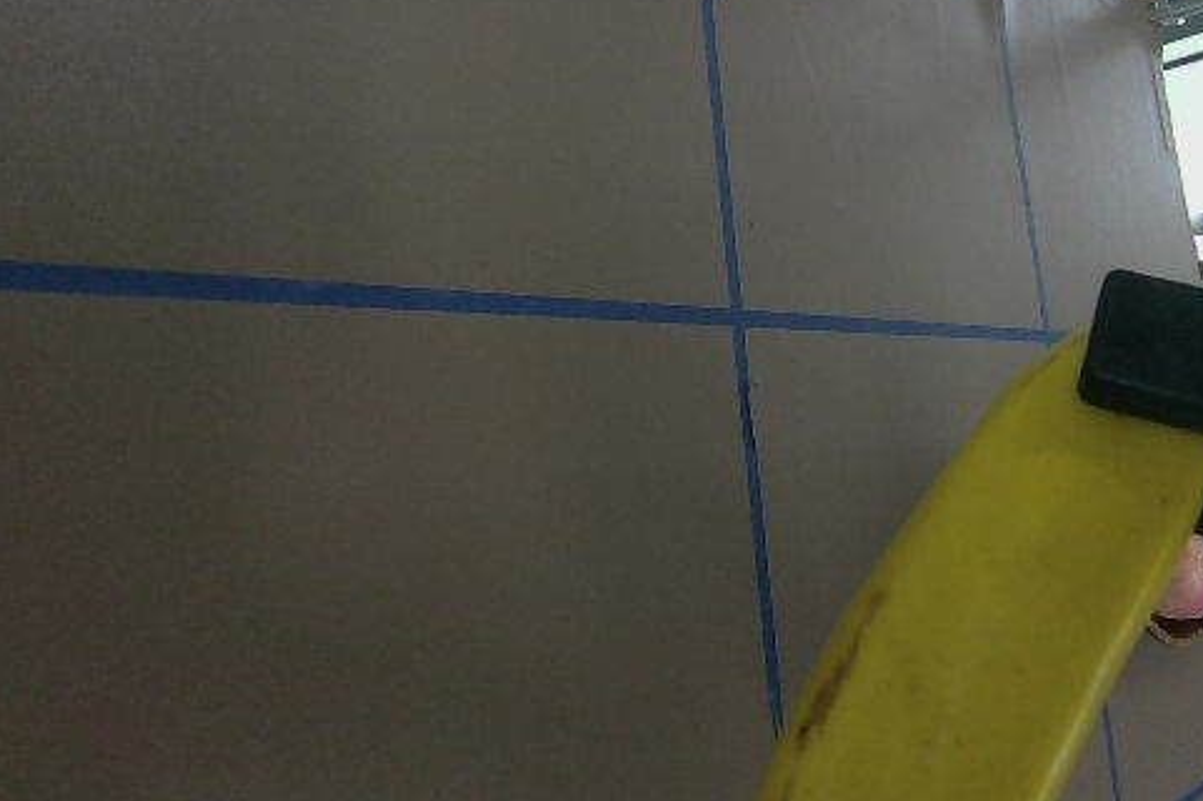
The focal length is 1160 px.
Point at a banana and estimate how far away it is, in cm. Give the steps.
Position in the image: (941, 729)
Opposite edges: (877, 570), (1109, 686)
Span in pixels = √((1109 − 877)² + (686 − 570)²) = 259 px
Physical span ≈ 3.7 cm
Distance from the camera = focal length × physical span / span in pixels = 1160 × 3.7 / 259 = 16.6 cm
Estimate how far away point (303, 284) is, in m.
0.471
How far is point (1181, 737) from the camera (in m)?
1.003
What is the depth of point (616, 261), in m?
0.608
